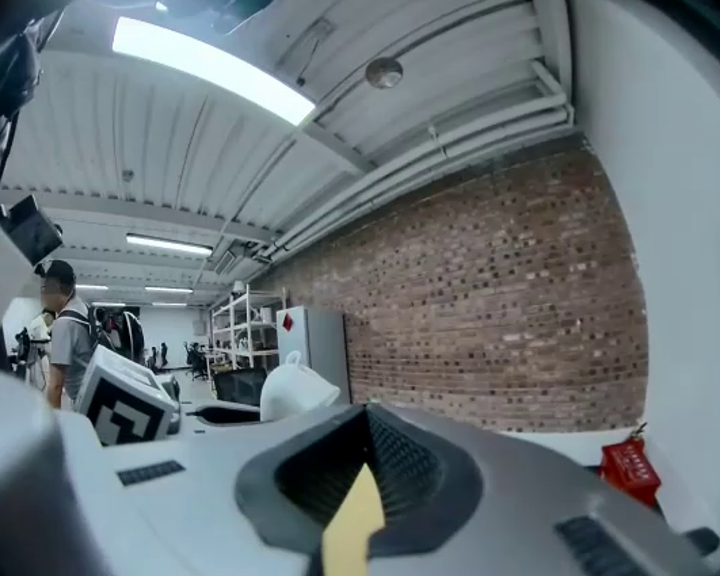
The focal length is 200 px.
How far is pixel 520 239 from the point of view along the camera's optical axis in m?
1.214

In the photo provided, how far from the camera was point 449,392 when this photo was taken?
1.438 metres

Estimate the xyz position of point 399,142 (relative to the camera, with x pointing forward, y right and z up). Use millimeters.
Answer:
(1641, 344, 1324)

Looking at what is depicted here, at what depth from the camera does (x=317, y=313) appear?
1.940 m

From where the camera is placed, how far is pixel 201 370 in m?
4.788

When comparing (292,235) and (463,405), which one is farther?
(292,235)

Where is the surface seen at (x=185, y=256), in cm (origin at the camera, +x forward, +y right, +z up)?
(324.1, -331.7, 62.9)

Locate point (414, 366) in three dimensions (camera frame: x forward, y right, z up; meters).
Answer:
(1.667, 0.470, -0.683)

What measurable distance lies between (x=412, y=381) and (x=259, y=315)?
92.85 inches

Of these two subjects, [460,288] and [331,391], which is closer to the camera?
[331,391]

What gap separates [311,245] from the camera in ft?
9.185

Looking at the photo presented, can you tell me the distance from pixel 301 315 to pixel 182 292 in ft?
15.121

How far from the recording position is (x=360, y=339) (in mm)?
2084

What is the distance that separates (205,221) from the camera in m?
2.252

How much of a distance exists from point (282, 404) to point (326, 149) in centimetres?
178.1

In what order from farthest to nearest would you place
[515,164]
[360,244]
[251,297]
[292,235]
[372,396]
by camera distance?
[251,297], [292,235], [360,244], [372,396], [515,164]

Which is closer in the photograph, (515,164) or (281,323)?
(515,164)

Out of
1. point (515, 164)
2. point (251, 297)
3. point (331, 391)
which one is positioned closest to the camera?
point (331, 391)

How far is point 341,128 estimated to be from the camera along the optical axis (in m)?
1.464

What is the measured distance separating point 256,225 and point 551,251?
3329mm

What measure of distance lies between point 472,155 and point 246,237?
279.2cm

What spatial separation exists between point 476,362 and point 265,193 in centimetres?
267.8

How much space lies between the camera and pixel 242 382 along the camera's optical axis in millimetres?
1500
